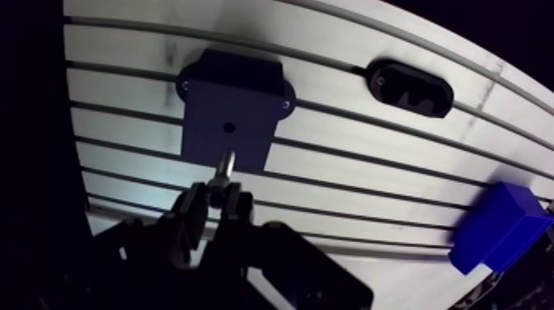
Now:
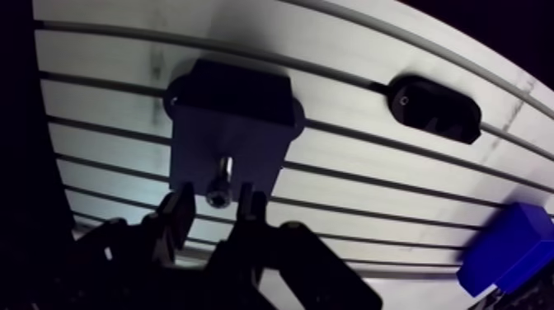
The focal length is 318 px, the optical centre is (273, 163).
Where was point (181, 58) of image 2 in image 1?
[191, 48]
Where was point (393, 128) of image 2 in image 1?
[373, 106]
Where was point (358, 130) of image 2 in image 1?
[343, 109]
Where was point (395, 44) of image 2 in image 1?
[370, 32]
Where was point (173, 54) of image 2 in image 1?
[184, 45]
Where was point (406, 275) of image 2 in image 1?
[399, 256]
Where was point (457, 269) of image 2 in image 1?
[448, 250]
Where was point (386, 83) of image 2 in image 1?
[364, 67]
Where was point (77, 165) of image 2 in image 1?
[94, 146]
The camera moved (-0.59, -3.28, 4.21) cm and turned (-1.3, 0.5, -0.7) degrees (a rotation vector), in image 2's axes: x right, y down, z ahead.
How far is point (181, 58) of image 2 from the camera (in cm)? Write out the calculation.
Same point in image 1: (191, 48)
Lens distortion: too large to triangulate
Depth by eye ~ 22.9 cm
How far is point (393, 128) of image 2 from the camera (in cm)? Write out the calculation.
Same point in image 1: (373, 106)
Lens distortion: too large to triangulate
Depth by eye ~ 27.5 cm
